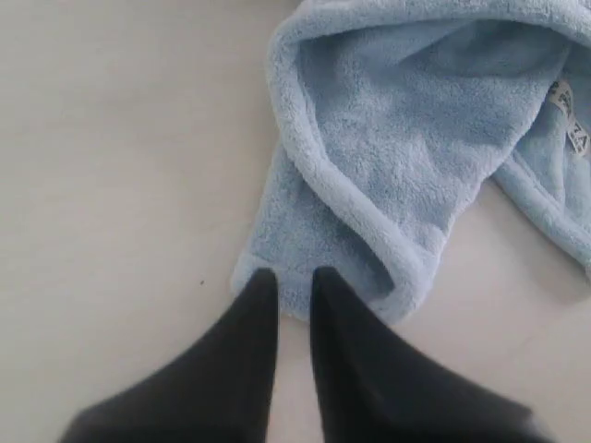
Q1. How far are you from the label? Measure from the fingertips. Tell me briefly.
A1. approx 27.1 centimetres

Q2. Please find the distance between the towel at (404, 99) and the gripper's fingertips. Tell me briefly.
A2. Roughly 19.2 centimetres.

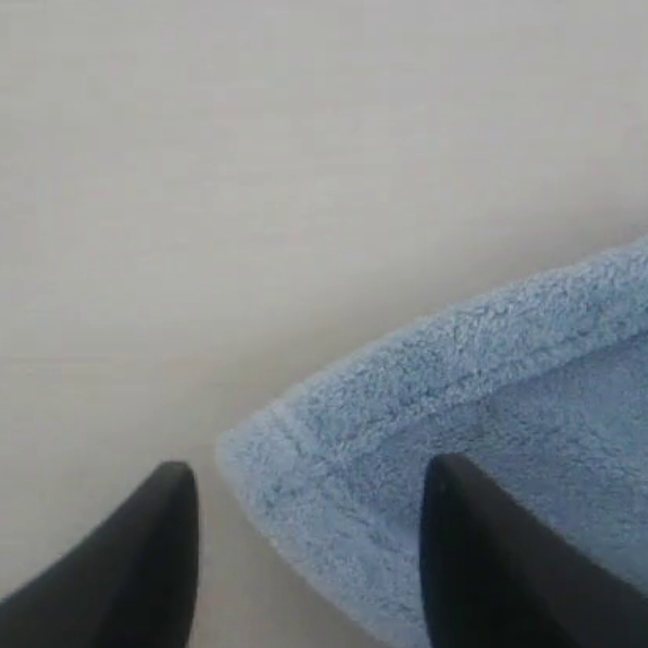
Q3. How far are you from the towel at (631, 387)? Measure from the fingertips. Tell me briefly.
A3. approx 10.2 centimetres

